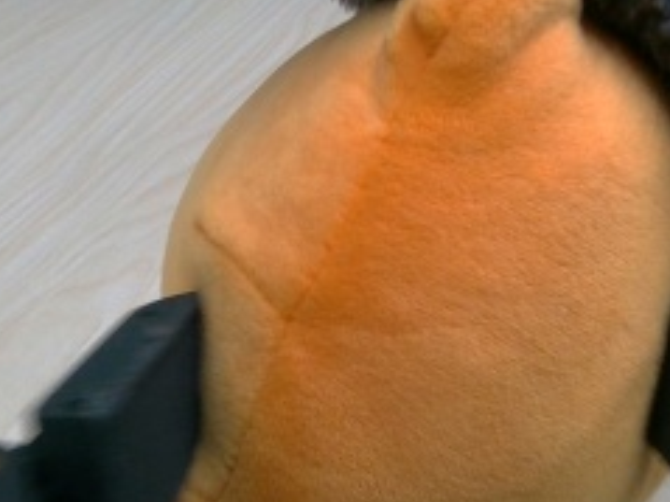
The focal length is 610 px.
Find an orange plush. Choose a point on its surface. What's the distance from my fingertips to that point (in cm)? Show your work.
Where the fingertips would meet: at (421, 329), depth ≈ 11.4 cm
Orange plush: at (447, 228), depth ≈ 7.2 cm
Ahead = object depth - fingertip depth = 7.2 - 11.4 = -4.2 cm
Right of the fingertips ≈ -0.1 cm
Down from the fingertips ≈ -1.5 cm
Distance = √(ahead² + right² + down²) = √((-4.2)² + (-0.1)² + (-1.5)²) = 4.5 cm
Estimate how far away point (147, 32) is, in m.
0.379
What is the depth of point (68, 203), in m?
0.252
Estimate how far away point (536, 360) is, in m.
0.073
